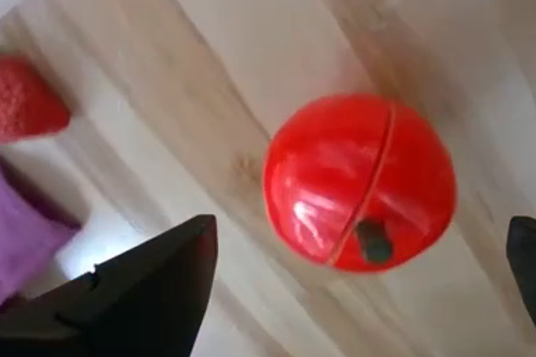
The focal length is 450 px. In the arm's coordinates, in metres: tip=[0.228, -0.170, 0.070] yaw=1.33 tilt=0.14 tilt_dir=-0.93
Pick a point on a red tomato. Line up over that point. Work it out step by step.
Red tomato: at (360, 181)
Spot straight below the gripper: (366, 183)
Error right in the picture: about -0.001 m
Error up in the picture: about 0.000 m
Picture right, in the arm's axes = (cos(yaw), sin(yaw)) = (cos(1.33), sin(1.33)) = (0.238, 0.971)
Picture up, in the arm's axes = (-sin(yaw), cos(yaw)) = (-0.971, 0.238)
Move = error right * picture right + error up * picture up = -0.001 * (0.238, 0.971) + 0.000 * (-0.971, 0.238) = (0.000, -0.001) m
Target = tip + move = (0.228, -0.170) + (0.000, -0.001) = (0.228, -0.171) m
Length of the move = sqrt(0.000^2 + (-0.001)^2) = 0.001 m
Lined up before the move (within 0.02 m)? 0.001 < 0.02, so yes
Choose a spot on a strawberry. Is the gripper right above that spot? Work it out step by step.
Strawberry: at (13, 102)
Spot straight below the gripper: (366, 183)
Error right in the picture: about -0.129 m
Error up in the picture: about 0.010 m
Picture right, in the arm's axes = (cos(yaw), sin(yaw)) = (cos(1.33), sin(1.33)) = (0.238, 0.971)
Picture up, in the arm's axes = (-sin(yaw), cos(yaw)) = (-0.971, 0.238)
Move = error right * picture right + error up * picture up = -0.129 * (0.238, 0.971) + 0.010 * (-0.971, 0.238) = (-0.040, -0.123) m
Target = tip + move = (0.228, -0.170) + (-0.040, -0.123) = (0.188, -0.293) m
Length of the move = sqrt((-0.040)^2 + (-0.123)^2) = 0.129 m
Lined up (within 0.02 m)? 0.129 >= 0.02, so no
